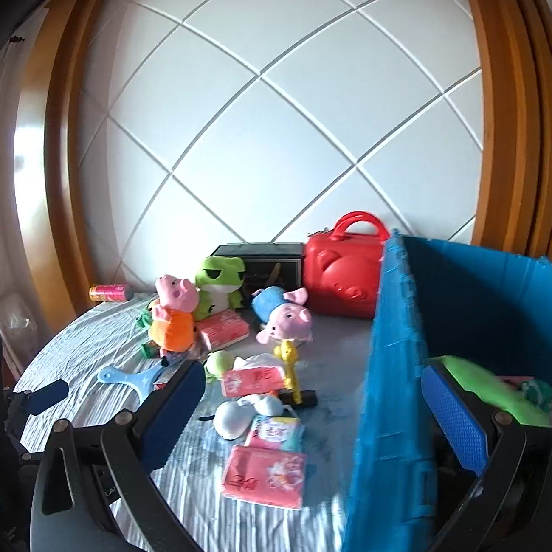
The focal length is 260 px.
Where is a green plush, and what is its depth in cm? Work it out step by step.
Location: (221, 274)
Edges: (218, 312), (221, 256)
Size in the image = sqrt((221 - 218)^2 + (312 - 256)^2) = 56 px
Physical size ≈ 14.6 cm
Depth = focal length * physical size / size in the image = 260 * 14.6 / 56 = 67.8 cm
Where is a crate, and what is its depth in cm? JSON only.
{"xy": [508, 313], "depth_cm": 50.7}
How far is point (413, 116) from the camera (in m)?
0.648
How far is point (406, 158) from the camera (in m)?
0.712
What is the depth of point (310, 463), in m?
0.363
